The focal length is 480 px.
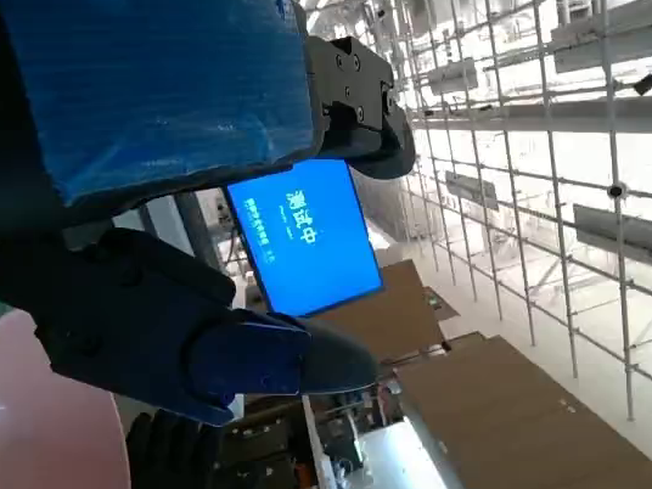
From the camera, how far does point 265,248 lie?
1429mm

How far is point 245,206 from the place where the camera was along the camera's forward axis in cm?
138.6

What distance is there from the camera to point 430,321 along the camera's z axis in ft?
12.538

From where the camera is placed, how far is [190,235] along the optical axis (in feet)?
4.192

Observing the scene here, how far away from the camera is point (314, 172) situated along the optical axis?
1408mm

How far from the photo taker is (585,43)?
3.008m

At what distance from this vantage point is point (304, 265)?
1.466m
